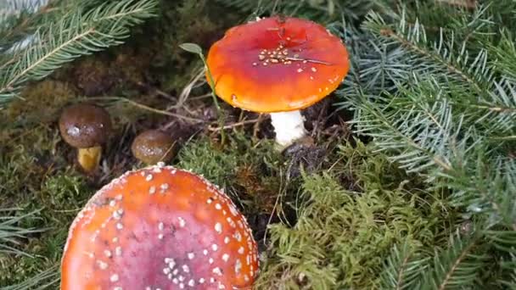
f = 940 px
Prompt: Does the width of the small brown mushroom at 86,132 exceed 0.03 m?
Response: Yes

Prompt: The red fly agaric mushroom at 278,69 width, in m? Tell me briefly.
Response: Looks like 0.105 m.

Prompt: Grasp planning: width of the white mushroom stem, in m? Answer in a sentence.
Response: My estimate is 0.028 m.

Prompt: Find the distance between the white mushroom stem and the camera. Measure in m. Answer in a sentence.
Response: That's 0.775 m.

